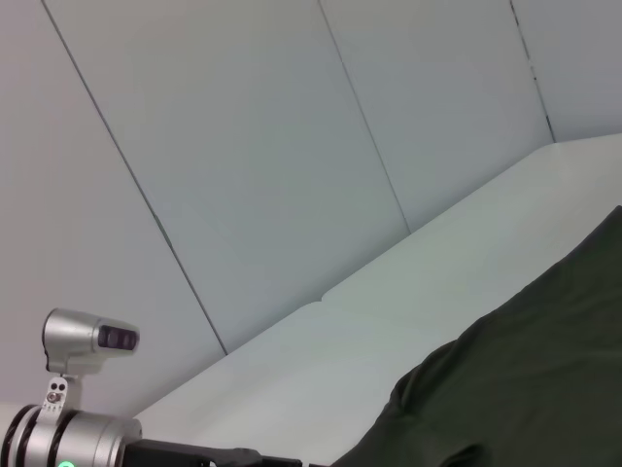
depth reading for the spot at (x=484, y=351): 23.0 inches.
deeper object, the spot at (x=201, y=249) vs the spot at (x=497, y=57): The spot at (x=497, y=57).
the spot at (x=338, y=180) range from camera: 38.4 inches.
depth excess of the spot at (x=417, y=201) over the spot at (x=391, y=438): 21.8 inches.
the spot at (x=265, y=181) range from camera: 35.8 inches.
